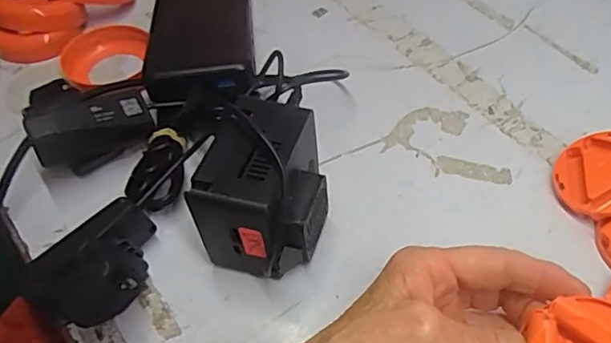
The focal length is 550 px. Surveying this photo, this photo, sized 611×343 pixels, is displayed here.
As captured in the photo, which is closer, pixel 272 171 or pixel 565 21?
pixel 272 171

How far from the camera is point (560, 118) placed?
38.9 cm

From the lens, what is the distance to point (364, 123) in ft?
1.304

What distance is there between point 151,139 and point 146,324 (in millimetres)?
125

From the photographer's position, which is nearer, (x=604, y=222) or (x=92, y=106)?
(x=604, y=222)

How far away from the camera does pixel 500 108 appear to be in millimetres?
399

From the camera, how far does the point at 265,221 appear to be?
0.282 metres

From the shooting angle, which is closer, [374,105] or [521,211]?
[521,211]

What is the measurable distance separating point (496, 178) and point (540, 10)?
19.5 cm

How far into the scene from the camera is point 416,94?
41.4 cm

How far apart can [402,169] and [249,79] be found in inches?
4.71

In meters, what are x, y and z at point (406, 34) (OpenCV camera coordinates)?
(0.084, -0.114, 0.458)

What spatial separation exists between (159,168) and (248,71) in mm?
91

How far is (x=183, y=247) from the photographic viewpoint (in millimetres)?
352

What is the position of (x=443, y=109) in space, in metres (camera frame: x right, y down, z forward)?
(0.103, -0.046, 0.403)

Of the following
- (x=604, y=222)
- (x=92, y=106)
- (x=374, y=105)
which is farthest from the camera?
(x=374, y=105)

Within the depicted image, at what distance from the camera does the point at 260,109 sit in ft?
1.034

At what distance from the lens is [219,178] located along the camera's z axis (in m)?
0.287

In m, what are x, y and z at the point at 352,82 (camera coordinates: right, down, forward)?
(0.037, -0.068, 0.423)

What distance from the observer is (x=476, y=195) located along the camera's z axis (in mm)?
353

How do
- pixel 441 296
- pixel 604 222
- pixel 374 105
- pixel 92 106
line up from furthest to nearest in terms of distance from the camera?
pixel 374 105 → pixel 92 106 → pixel 604 222 → pixel 441 296

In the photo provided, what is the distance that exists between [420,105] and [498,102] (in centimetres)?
5.9

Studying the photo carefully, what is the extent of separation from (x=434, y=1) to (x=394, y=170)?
0.630 feet
